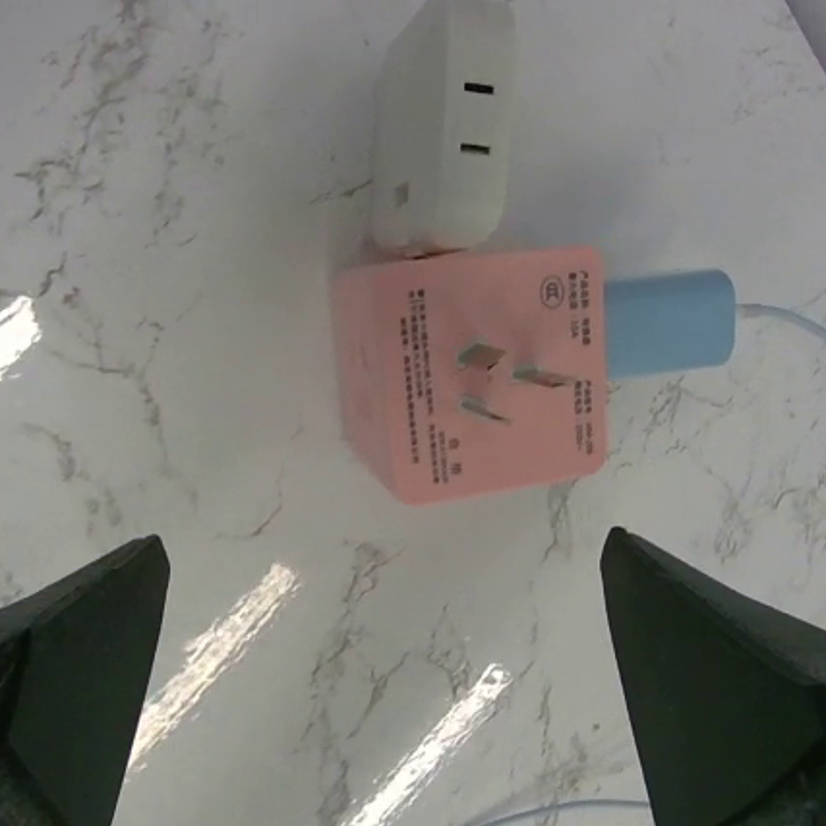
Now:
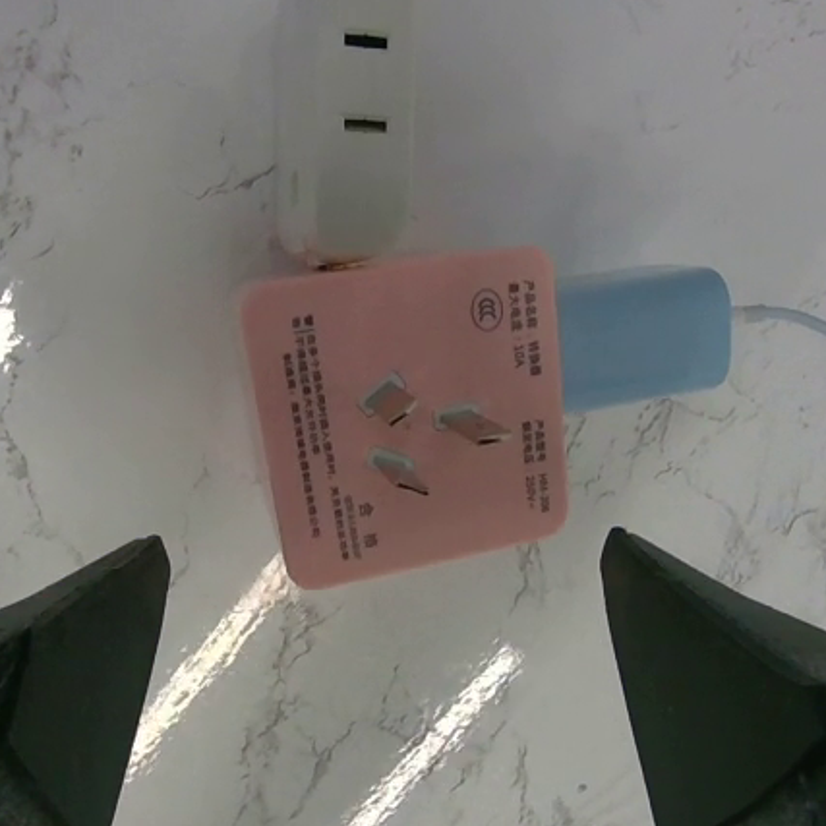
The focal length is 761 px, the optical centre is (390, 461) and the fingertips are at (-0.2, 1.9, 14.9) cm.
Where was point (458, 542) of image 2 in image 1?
[522, 473]
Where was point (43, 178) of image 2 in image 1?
[192, 182]
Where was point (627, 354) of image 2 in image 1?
[655, 334]
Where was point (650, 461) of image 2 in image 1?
[662, 438]
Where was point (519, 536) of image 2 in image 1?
[569, 472]
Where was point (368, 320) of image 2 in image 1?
[465, 295]
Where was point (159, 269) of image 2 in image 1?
[276, 258]
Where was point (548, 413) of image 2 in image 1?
[594, 374]
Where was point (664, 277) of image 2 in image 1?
[684, 275]
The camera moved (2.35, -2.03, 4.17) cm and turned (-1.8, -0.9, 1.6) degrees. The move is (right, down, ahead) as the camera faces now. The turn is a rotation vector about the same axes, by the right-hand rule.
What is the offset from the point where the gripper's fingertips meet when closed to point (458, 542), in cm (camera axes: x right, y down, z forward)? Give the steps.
In image 1: (522, 473)
Lens distortion: small
Corrected for the turn = (522, 473) rotated by (1.8, 0.9, -1.6) degrees = (534, 445)
Disparity in y = 445 − 542 = -97 px
Pixels from centre = 445 − 461 = -16 px
Depth = (focal length × move down − pixels from centre × move ahead) / disparity = (761 × (-2.03) − (-16) × 4.17) / (-97) = (-1544.83 − (-66.72)) / (-97) = -1478.11 / (-97) = 15.2 cm
Right of the camera = (x − centre x) × depth / focal length = (458 − 390) × 15.2 / 761 = 1.4 cm
Down from the camera = (y − centre y) × depth / focal length = (542 − 461) × 15.2 / 761 = 1.6 cm
Offset = (right, down, depth) − fingertips = (1.4, 1.6, 15.2) − (-0.2, 1.9, 14.9) = (1.6, -0.3, 0.3) cm
Between the fingers? yes
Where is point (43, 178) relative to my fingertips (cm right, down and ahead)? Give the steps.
In image 1: (192, 182)
Lens distortion: small
Corrected for the turn = (192, 182) rotated by (1.8, 0.9, -1.6) degrees = (194, 161)
Disparity in x = 194 − 43 = 151 px
Pixels from centre = 194 − 390 = -196 px
Depth = (focal length × move right − pixels from centre × move ahead) / disparity = (761 × 2.35 − (-196) × 4.17) / 151 = (1788.35 − (-817.32)) / 151 = 2605.67 / 151 = 17.3 cm
Right of the camera = (x − centre x) × depth / focal length = (43 − 390) × 17.3 / 761 = -7.9 cm
Down from the camera = (y − centre y) × depth / focal length = (178 − 461) × 17.3 / 761 = -6.4 cm
Offset = (right, down, depth) − fingertips = (-7.9, -6.4, 17.3) − (-0.2, 1.9, 14.9) = (-7.7, -8.3, 2.4) cm
Between the fingers? no
